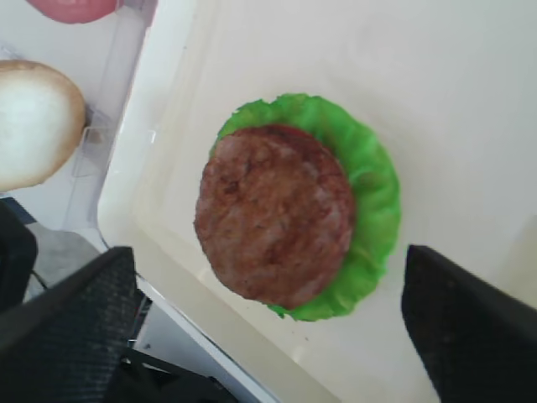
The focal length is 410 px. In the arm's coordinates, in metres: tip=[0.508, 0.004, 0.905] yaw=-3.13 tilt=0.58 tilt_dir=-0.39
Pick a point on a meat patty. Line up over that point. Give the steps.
Meat patty: at (274, 222)
Where the gripper would land: (362, 215)
Offset right in the picture ≈ -0.029 m
Offset up in the picture ≈ 0.000 m
Picture right, in the arm's axes = (cos(yaw), sin(yaw)) = (cos(-3.13), sin(-3.13)) = (-1.000, -0.012)
Picture up, in the arm's axes = (-sin(yaw), cos(yaw)) = (0.012, -1.000)
Move = offset right × picture right + offset up × picture up = -0.029 × (-1.000, -0.012) + 0.000 × (0.012, -1.000) = (0.029, 0.000) m
Goal = tip + move = (0.508, 0.004) + (0.029, 0.000) = (0.537, 0.004) m
Distance to move = √(0.029² + 0.000²) = 0.029 m
Lined up before the move (within 0.02 m)? 0.029 ≥ 0.02, so no
